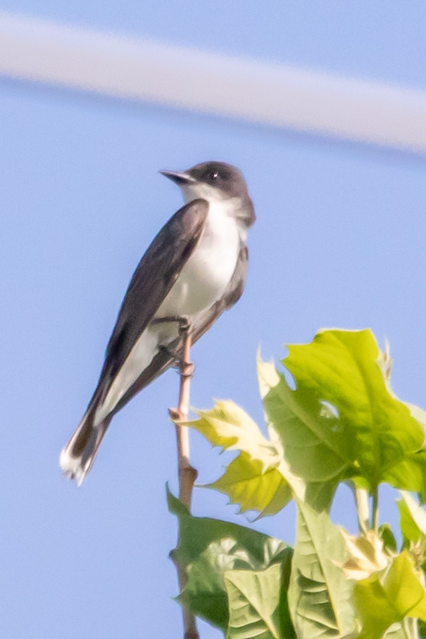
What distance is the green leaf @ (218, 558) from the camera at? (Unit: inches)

33.3 in

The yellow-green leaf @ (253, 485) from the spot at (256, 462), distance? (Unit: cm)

1.5 cm

